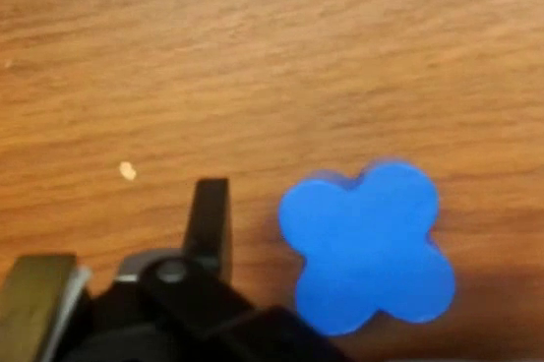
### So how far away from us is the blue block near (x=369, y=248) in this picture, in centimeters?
The distance from the camera to the blue block near (x=369, y=248) is 16.8 cm.

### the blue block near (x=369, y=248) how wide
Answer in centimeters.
The real width of the blue block near (x=369, y=248) is roughly 3.0 cm.

